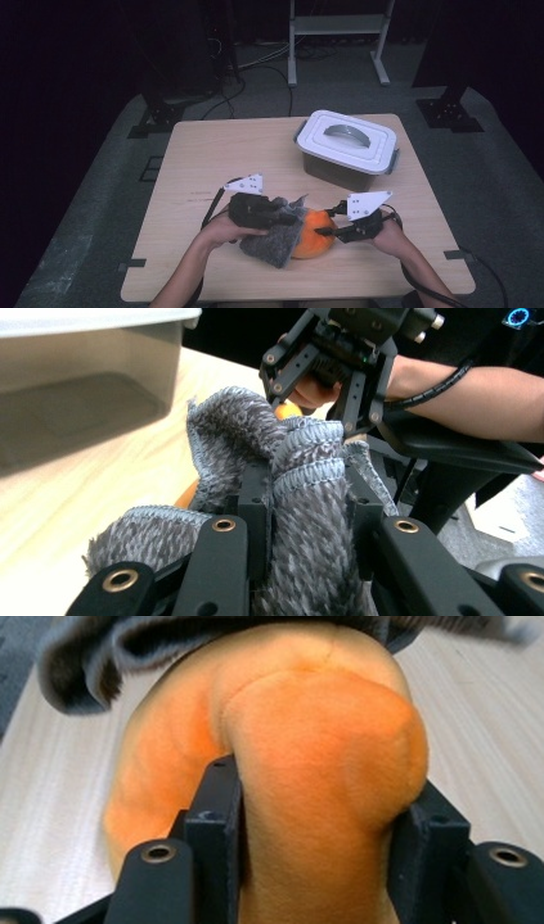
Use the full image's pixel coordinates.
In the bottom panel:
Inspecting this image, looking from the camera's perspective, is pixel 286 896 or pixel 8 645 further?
pixel 8 645

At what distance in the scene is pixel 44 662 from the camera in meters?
0.138

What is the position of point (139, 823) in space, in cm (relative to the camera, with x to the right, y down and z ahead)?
(-4.5, 1.8, 13.9)

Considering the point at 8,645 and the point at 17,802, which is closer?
the point at 17,802

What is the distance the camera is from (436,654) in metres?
0.361

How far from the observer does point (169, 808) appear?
12.5 cm

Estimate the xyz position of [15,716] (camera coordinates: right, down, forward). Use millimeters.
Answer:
(-151, -32, 237)

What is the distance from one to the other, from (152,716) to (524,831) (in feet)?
0.736

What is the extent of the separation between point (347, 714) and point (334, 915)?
42mm

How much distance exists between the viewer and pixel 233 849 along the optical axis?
0.076 m

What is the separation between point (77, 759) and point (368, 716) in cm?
19.3

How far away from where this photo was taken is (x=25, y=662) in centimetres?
127.0

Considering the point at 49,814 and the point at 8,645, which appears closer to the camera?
the point at 49,814

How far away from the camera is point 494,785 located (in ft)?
0.858

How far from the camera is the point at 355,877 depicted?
3.33 inches

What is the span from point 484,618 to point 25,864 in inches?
7.94

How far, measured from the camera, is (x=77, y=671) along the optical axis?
14.6 centimetres
